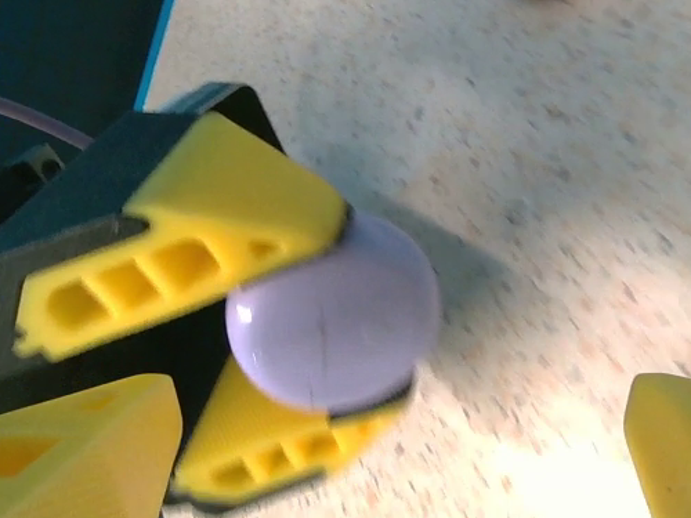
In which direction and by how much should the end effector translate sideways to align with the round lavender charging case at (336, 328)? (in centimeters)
left by 1.3 cm
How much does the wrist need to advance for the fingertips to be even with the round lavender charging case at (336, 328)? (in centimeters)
2.2 cm
